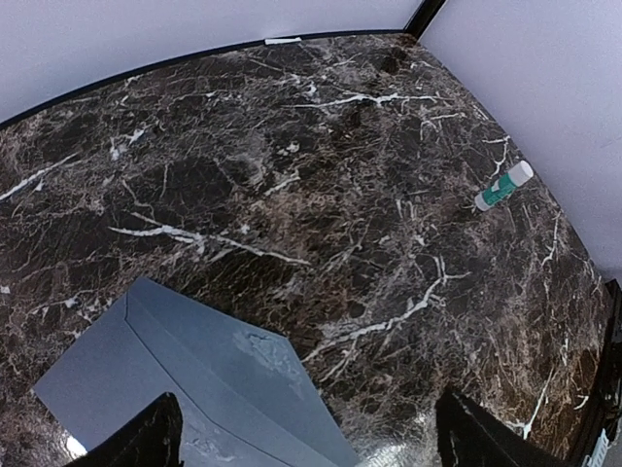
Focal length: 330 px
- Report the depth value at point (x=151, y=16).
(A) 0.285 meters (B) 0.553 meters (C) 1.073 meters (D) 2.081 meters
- A
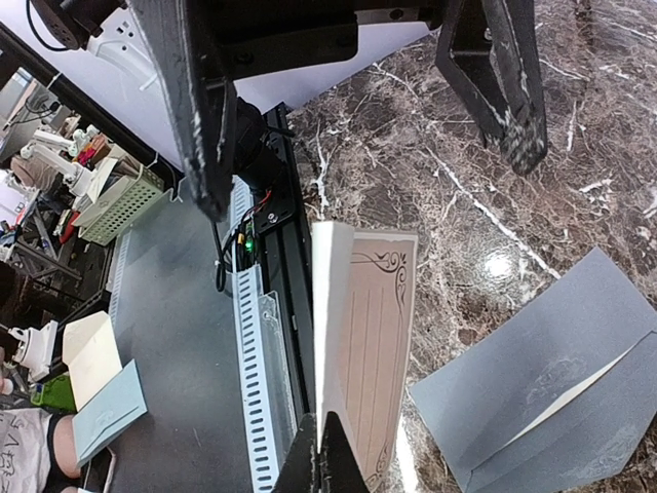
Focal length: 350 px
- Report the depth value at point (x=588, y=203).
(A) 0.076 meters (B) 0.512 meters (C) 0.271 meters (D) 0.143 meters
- C
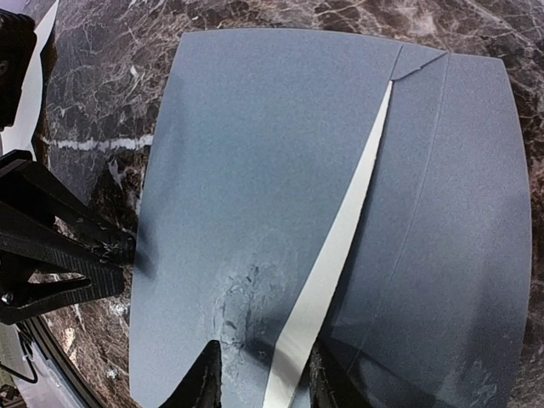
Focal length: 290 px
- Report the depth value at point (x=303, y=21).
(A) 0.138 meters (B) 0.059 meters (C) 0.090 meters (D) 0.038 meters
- C
